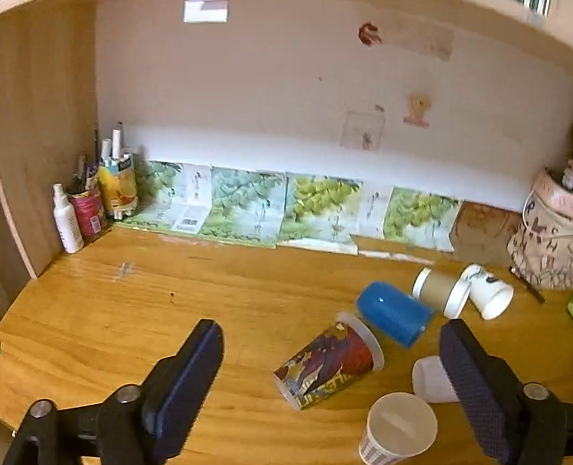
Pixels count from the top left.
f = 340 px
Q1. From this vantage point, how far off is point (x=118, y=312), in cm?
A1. 46.3 cm

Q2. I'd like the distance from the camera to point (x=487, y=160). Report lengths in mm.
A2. 576 mm

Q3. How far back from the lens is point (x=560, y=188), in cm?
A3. 48.8 cm

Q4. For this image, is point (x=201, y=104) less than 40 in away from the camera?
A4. yep

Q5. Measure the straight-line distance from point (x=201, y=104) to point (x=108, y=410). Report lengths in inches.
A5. 23.8 in

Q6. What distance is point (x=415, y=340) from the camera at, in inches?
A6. 17.6 in

